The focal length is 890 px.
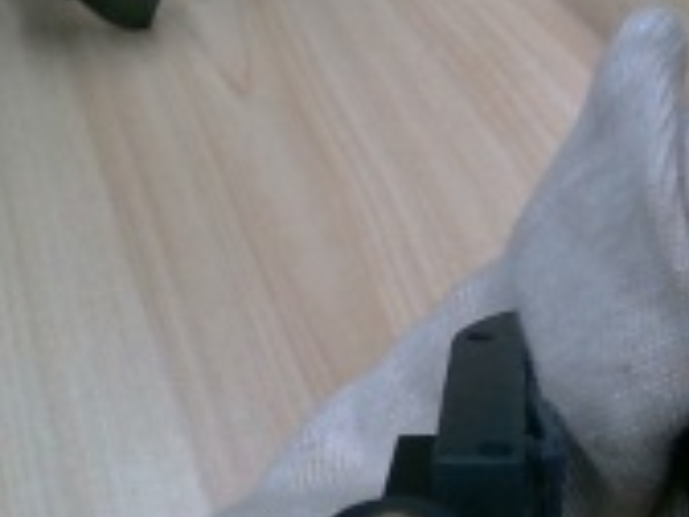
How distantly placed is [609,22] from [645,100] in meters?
0.17

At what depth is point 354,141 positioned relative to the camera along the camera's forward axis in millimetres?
237

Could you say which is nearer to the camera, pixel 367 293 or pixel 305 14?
pixel 367 293

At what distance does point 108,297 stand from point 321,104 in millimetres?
74

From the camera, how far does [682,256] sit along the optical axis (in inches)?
3.15

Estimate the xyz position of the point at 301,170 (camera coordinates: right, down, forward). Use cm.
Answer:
(-1.0, -2.2, 23.6)

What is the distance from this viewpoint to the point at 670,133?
3.30 inches

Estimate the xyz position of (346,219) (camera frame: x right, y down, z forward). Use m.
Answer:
(0.001, -0.009, 0.221)

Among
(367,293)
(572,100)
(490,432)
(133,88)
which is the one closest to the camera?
(490,432)

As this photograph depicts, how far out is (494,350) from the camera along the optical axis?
90mm

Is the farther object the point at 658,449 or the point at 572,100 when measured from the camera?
the point at 572,100

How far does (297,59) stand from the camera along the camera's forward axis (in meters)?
0.26

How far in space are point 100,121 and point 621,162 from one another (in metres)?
0.21

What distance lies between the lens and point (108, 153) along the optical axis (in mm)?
258

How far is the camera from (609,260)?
0.279 ft

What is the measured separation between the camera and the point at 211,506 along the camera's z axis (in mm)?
184

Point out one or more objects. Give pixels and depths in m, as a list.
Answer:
- beige sock (629, 313): 0.082 m

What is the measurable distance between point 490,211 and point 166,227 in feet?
0.27
